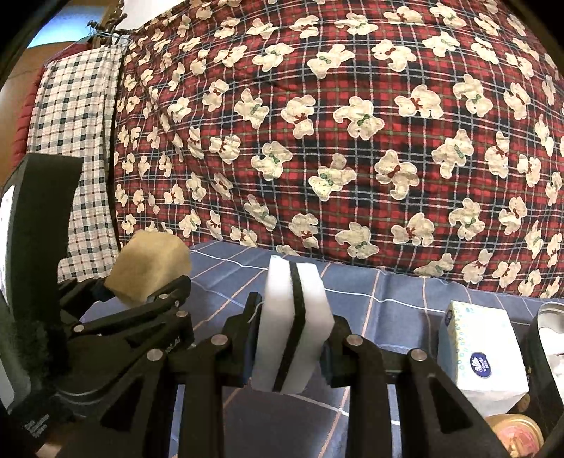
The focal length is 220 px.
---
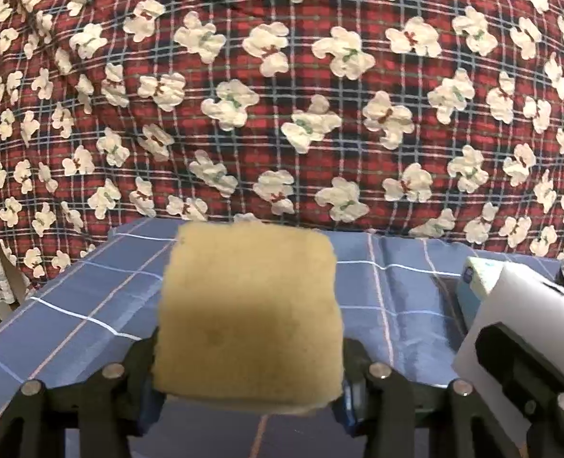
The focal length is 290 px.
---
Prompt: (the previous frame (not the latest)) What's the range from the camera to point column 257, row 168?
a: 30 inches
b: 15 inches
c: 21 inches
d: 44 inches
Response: b

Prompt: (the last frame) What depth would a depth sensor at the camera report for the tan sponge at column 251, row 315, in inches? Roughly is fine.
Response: 3 inches

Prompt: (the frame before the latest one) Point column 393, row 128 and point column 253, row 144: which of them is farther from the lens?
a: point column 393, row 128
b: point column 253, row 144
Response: b

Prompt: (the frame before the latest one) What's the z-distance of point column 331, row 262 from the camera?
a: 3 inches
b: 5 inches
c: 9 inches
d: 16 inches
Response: d

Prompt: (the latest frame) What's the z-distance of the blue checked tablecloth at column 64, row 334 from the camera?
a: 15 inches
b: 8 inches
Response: b

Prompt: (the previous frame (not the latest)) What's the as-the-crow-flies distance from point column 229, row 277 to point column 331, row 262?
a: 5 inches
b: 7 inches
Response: b

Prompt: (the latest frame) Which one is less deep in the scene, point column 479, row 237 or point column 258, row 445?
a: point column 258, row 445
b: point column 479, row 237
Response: a

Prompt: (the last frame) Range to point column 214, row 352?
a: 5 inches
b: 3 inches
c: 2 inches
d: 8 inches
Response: b

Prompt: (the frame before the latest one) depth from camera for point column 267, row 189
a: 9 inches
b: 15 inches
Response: b

